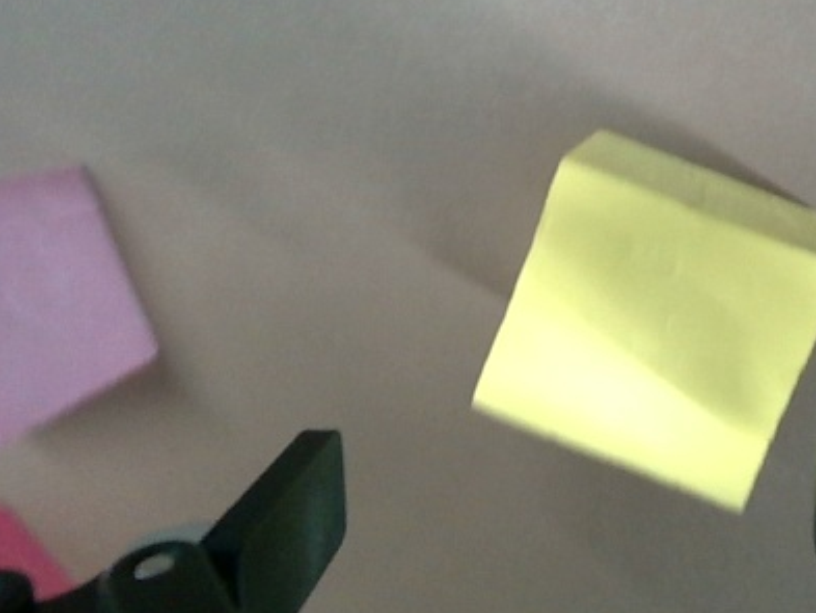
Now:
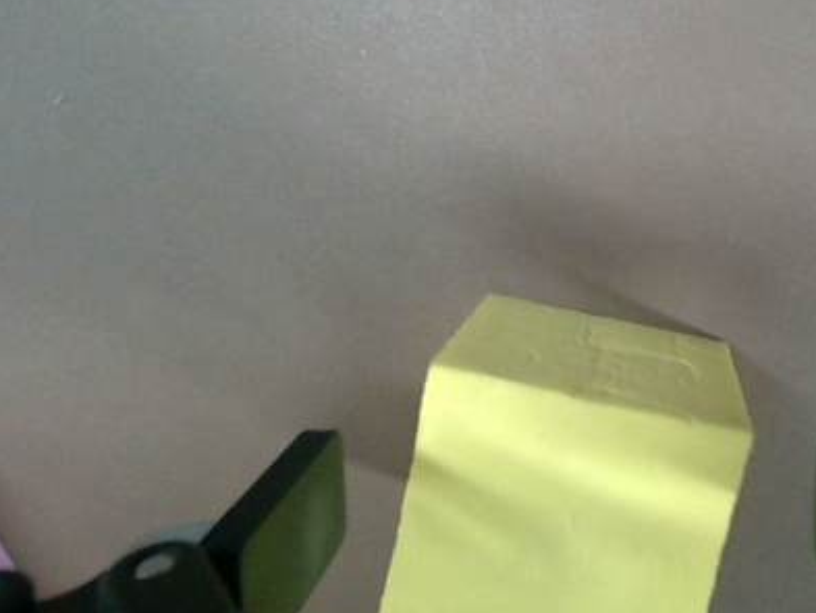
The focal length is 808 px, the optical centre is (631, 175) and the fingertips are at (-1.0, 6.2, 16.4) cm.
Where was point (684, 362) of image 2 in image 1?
[779, 213]
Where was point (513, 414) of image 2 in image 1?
[631, 215]
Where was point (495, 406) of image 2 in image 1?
[616, 204]
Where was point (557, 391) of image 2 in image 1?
[675, 201]
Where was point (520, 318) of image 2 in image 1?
[632, 150]
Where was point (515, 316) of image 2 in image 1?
[628, 148]
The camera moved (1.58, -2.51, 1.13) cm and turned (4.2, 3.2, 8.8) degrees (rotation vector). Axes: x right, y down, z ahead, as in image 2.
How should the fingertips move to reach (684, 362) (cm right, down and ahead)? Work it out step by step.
In image 1: (779, 213)
Lens distortion: small
Corrected for the turn = (779, 213) rotated by (-4.2, -3.2, -8.8) degrees = (742, 252)
Shift in y = 252 − 362 = -110 px
Pixels from centre = 252 − 175 = 77 px
Depth = (focal length × move down − pixels from centre × move ahead) ÷ shift = (808 × (-2.51) − 77 × 1.13) ÷ (-110) = (-2028.08 − 87.01) ÷ (-110) = -2115.09 ÷ (-110) = 19.2 cm
Right of the camera = (x − centre x) × depth ÷ focal length = (684 − 631) × 19.2 ÷ 808 = 1.3 cm
Down from the camera = (y − centre y) × depth ÷ focal length = (362 − 175) × 19.2 ÷ 808 = 4.4 cm
Offset = (right, down, depth) − fingertips = (1.3, 4.4, 19.2) − (-1.0, 6.2, 16.4) = (2.3, -1.8, 2.8) cm
Between the fingers? no
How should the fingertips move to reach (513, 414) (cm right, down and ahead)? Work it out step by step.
In image 1: (631, 215)
Lens distortion: small
Corrected for the turn = (631, 215) rotated by (-4.2, -3.2, -8.8) degrees = (597, 278)
Shift in y = 278 − 414 = -136 px
Pixels from centre = 278 − 175 = 103 px
Depth = (focal length × move down − pixels from centre × move ahead) ÷ shift = (808 × (-2.51) − 103 × 1.13) ÷ (-136) = (-2028.08 − 116.39) ÷ (-136) = -2144.47 ÷ (-136) = 15.8 cm
Right of the camera = (x − centre x) × depth ÷ focal length = (513 − 631) × 15.8 ÷ 808 = -2.3 cm
Down from the camera = (y − centre y) × depth ÷ focal length = (414 − 175) × 15.8 ÷ 808 = 4.7 cm
Offset = (right, down, depth) − fingertips = (-2.3, 4.7, 15.8) − (-1.0, 6.2, 16.4) = (-1.3, -1.5, -0.6) cm
Between the fingers? maybe
